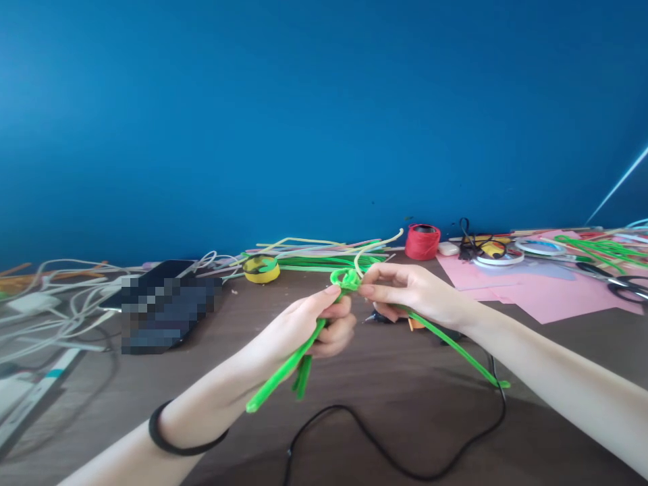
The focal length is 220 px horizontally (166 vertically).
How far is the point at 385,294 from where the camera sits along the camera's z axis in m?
0.186

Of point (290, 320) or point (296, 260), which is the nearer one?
point (290, 320)

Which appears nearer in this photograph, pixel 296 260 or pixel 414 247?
pixel 414 247

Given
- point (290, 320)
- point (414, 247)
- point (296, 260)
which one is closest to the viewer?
point (290, 320)

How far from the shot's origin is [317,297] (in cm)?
17.9

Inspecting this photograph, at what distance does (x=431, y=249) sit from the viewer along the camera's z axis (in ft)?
1.376

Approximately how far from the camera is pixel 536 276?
34.9 cm

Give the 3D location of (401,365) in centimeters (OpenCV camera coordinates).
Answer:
(9.6, 20.3, 25.3)

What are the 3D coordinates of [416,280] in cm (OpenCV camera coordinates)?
(8.7, 4.7, 19.1)

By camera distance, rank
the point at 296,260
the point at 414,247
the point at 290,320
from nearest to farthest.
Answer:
the point at 290,320, the point at 414,247, the point at 296,260

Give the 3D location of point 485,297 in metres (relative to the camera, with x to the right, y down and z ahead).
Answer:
(0.272, 0.122, 0.325)

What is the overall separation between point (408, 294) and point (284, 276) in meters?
0.315

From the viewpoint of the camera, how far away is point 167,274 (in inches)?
18.48

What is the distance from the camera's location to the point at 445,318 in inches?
6.61

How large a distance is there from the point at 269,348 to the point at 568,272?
0.533m

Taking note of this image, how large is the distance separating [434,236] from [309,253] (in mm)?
267

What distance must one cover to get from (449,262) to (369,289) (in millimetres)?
329

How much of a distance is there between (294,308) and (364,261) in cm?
28.5

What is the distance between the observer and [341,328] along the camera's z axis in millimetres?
178

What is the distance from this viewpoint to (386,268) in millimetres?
208

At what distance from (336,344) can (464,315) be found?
0.367 feet

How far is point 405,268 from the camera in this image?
7.94 inches
